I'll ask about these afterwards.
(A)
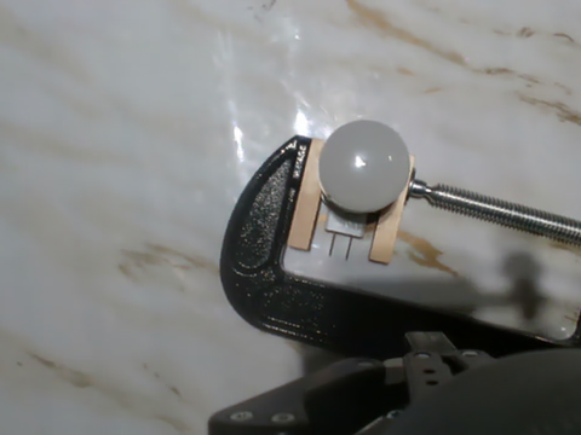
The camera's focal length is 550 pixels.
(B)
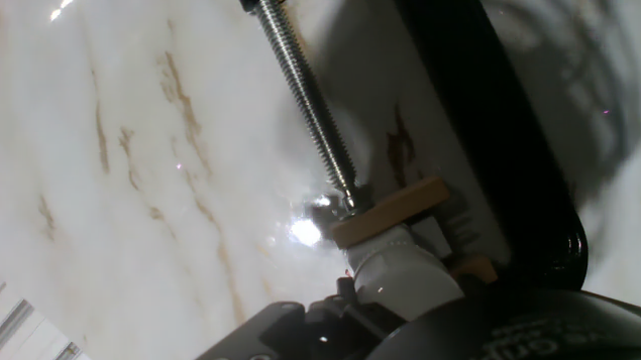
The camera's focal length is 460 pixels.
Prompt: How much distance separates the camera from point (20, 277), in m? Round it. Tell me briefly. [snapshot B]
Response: Depth: 0.32 meters.

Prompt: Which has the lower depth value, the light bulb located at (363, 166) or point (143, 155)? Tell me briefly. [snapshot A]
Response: The closer one is the light bulb located at (363, 166).

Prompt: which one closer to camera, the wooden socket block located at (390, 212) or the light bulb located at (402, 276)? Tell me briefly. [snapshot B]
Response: It's the light bulb.

